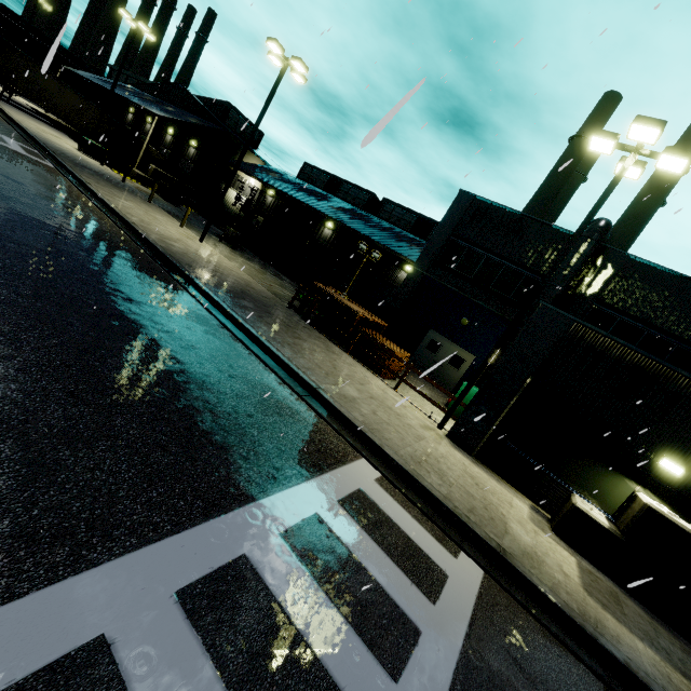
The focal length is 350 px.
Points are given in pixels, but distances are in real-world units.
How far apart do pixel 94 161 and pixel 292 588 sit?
3152 cm

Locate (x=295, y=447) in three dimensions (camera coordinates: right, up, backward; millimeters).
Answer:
(-900, -1830, -6195)

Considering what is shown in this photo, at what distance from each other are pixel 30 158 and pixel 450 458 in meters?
21.4

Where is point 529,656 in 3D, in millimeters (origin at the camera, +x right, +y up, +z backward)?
(2518, -4261, -4727)

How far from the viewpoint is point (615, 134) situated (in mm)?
9617

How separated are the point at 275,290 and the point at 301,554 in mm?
16008

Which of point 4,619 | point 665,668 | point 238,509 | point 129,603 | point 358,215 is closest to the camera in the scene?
point 4,619

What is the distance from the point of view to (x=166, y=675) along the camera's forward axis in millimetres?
2529

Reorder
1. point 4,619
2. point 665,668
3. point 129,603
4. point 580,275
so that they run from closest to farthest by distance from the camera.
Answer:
point 4,619 → point 129,603 → point 665,668 → point 580,275

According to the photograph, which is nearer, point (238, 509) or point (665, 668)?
point (238, 509)

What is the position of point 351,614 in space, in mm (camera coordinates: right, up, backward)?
(65, -2968, -3807)

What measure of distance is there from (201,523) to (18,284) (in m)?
5.55

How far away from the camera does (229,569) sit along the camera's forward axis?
351 centimetres

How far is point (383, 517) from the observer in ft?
18.9

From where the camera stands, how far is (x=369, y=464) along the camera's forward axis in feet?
23.5

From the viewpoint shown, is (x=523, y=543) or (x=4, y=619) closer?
(x=4, y=619)

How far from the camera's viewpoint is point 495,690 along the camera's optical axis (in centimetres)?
395

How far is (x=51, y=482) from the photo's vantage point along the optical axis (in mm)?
3312

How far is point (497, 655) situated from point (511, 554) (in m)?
2.28

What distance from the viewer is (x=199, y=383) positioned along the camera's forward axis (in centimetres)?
634

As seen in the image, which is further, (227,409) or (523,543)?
(523,543)

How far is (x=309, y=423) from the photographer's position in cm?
732

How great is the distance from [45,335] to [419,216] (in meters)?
31.5
